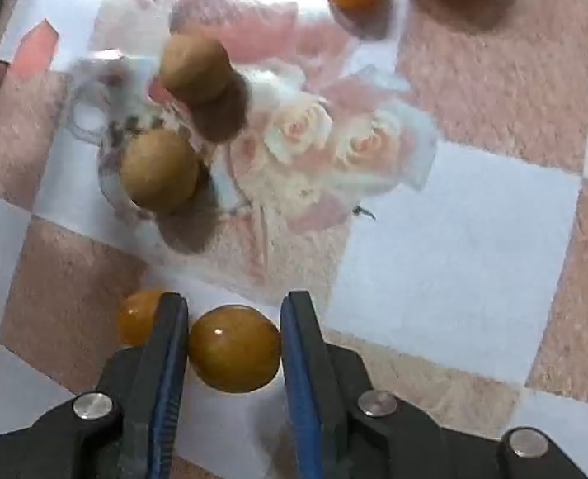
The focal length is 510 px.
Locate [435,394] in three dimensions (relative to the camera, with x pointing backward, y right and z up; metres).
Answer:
(-0.144, 0.043, -0.047)

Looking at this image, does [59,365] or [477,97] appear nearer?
[477,97]

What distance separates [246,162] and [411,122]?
0.06 meters

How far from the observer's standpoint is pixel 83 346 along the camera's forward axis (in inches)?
7.20

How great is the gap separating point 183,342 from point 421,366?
0.07m

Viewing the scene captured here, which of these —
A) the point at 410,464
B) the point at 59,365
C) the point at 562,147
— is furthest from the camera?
the point at 59,365

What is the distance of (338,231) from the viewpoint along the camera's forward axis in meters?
0.16

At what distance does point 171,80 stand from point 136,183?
1.42 inches

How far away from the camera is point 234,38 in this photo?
0.573ft

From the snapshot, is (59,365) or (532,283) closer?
(532,283)

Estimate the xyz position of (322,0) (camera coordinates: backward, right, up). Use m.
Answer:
(-0.165, 0.012, 0.084)

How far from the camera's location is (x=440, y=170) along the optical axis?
14.9 centimetres

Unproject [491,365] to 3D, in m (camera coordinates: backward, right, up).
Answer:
(-0.140, 0.059, -0.038)

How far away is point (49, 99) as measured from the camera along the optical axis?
0.658 ft

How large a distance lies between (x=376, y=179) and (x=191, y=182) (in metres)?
0.06

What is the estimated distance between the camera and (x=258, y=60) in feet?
0.56

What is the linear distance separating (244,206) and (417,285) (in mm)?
62

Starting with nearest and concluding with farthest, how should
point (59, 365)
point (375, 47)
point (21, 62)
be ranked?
point (375, 47) < point (59, 365) < point (21, 62)

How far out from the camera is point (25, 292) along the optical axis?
0.639 ft

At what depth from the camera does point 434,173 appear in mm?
150

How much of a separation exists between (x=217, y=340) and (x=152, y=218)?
0.246 feet

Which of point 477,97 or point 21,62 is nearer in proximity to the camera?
point 477,97

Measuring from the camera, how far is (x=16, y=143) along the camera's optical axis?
0.671ft
